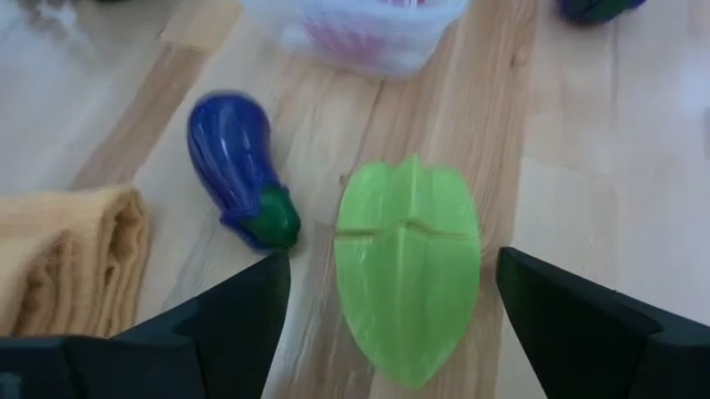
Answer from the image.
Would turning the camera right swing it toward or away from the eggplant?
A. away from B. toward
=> A
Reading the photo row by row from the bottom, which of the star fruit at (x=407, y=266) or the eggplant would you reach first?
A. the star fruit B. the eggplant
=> A
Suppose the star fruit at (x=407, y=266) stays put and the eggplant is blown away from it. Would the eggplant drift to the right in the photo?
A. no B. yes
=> A
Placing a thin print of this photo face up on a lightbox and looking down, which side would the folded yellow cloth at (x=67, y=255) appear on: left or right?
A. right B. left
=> B
